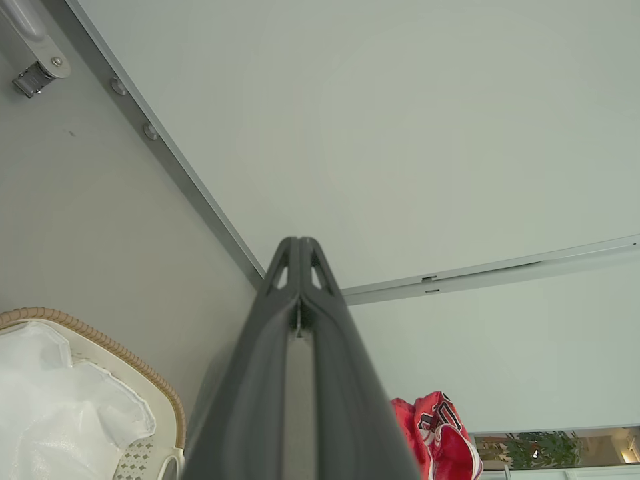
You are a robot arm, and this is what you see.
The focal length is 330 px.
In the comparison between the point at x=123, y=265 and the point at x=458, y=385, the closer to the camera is the point at x=123, y=265.
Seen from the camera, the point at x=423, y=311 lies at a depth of 34 inches.
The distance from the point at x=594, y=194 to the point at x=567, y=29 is 12 inches.
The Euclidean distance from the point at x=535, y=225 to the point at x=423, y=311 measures 13 inches.
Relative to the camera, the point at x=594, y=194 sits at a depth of 25 inches.
